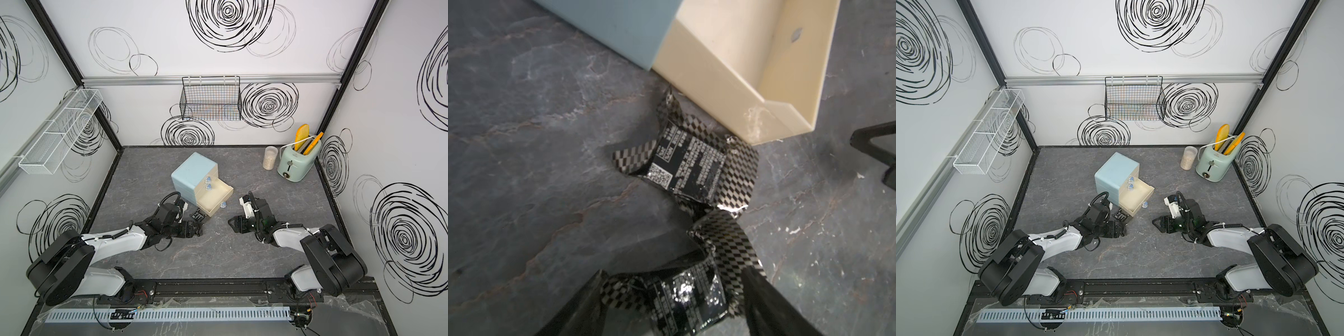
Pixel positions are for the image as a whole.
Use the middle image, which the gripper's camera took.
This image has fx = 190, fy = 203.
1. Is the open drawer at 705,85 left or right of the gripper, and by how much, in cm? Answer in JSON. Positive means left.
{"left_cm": -1.6}
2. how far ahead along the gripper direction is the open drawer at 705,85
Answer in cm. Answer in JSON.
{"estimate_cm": 4.8}
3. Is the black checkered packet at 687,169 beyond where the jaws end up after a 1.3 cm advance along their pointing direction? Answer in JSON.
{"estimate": true}
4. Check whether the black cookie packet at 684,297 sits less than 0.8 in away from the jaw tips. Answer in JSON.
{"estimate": true}
